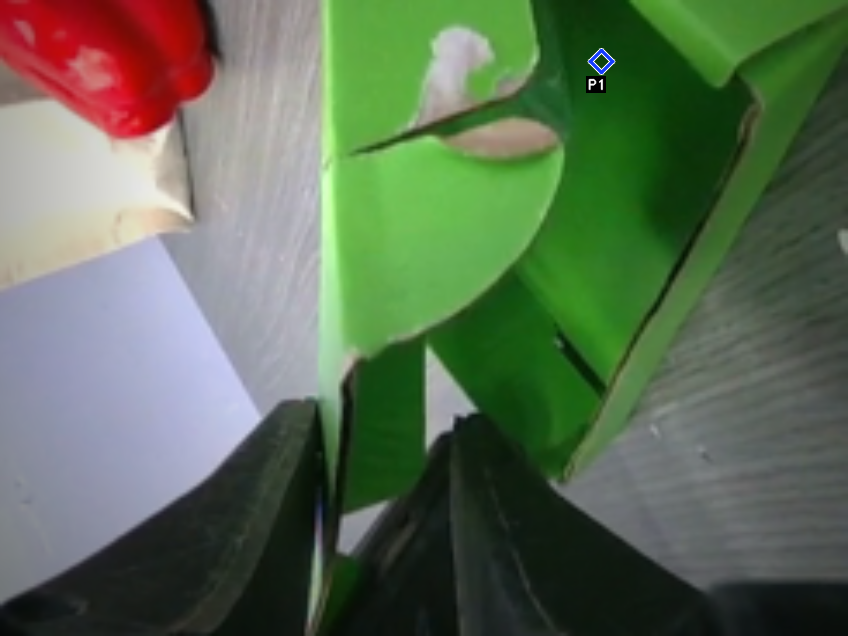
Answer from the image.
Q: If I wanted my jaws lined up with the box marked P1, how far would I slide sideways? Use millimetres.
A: Right by 29 mm
